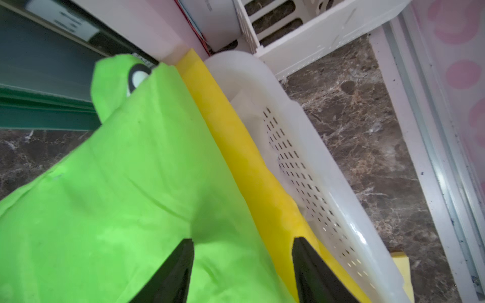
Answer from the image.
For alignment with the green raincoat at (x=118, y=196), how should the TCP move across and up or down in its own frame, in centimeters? 7.2 centimetres to the left, 2.2 centimetres up
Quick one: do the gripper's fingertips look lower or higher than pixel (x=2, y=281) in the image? higher
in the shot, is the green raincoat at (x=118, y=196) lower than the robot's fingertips no
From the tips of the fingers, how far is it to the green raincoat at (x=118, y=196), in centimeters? 7.7 centimetres
